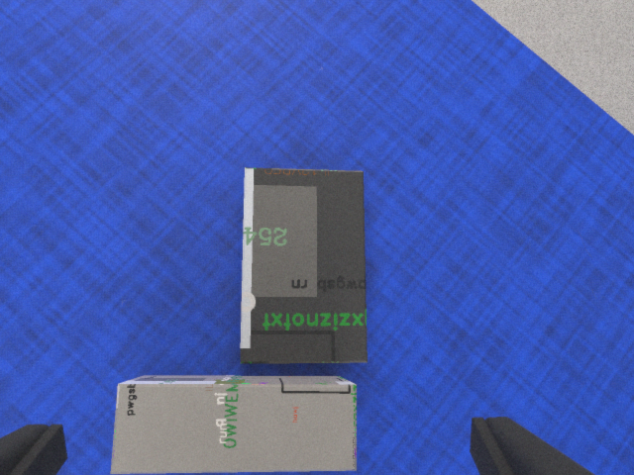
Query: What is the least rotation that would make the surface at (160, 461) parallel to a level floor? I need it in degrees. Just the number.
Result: 0
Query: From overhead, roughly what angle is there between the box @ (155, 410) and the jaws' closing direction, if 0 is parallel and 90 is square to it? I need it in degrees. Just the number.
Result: 2
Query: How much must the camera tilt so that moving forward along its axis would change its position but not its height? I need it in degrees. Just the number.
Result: 78
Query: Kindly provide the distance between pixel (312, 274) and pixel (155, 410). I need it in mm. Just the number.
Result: 77
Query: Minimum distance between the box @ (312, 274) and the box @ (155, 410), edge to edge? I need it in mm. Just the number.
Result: 5
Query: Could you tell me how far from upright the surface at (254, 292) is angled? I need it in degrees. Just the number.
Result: 90
